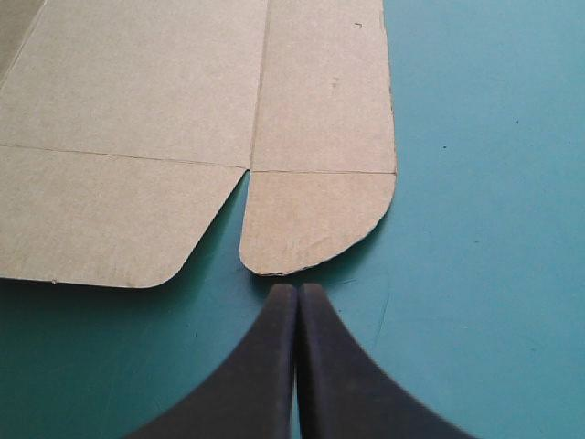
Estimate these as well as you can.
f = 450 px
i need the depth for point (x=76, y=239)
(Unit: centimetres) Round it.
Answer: 28 cm.
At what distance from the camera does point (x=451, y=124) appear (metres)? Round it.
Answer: 0.32 m.
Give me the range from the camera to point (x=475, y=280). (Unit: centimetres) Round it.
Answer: 26 cm.
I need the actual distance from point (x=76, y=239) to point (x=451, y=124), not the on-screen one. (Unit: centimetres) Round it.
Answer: 26 cm.
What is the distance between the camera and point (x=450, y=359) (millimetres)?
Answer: 236 mm.
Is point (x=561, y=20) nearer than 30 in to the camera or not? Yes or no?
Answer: Yes.
